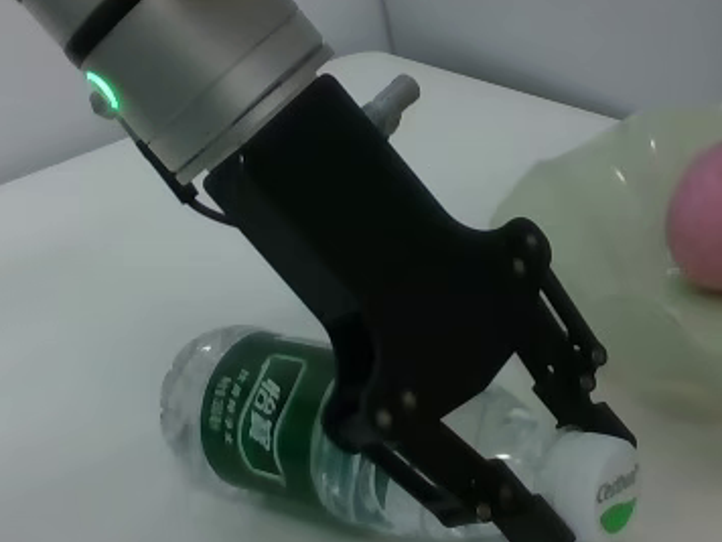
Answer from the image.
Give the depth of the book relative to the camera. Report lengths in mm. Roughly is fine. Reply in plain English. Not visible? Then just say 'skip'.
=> skip
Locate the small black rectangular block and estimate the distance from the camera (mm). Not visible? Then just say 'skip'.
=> skip
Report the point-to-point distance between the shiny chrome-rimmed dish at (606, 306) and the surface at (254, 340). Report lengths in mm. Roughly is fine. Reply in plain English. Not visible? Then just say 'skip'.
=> skip
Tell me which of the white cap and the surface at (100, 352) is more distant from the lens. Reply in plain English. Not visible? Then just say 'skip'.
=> Between the white cap and the surface at (100, 352), the object deeper in the scene is the surface at (100, 352).
